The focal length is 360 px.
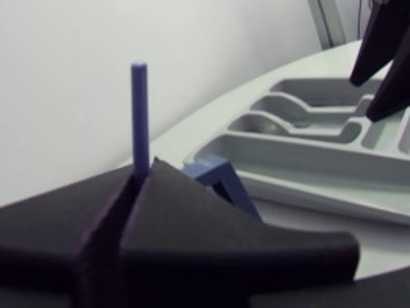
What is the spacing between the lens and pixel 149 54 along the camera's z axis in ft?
2.577

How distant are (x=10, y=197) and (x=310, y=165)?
53.8 centimetres

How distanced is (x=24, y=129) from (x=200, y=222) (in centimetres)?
65.8

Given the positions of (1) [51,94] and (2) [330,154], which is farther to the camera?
(1) [51,94]

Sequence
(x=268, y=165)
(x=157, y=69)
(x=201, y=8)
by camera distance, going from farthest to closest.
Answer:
(x=201, y=8), (x=157, y=69), (x=268, y=165)

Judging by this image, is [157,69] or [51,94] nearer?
[51,94]

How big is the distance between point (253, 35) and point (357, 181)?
2.299ft

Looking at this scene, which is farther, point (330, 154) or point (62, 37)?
point (62, 37)

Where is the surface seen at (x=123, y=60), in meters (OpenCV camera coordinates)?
(-0.178, -0.202, 0.741)

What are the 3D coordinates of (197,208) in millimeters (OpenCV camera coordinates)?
(-1, 11, 69)

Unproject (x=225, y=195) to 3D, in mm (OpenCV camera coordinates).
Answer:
(12, 24, 199)

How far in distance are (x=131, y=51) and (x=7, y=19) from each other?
0.936ft

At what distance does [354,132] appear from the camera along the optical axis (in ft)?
1.552

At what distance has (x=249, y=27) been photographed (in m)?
0.994

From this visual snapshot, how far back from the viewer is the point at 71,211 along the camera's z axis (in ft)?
0.209

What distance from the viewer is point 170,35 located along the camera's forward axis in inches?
32.17

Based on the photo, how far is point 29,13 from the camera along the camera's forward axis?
1.917 ft

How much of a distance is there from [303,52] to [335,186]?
855 mm

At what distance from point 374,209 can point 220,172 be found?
0.740ft

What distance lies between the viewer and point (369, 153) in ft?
1.310

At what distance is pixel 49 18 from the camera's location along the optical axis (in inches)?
24.21

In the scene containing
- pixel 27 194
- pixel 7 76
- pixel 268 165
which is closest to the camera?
pixel 268 165

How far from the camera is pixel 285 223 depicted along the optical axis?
426 mm
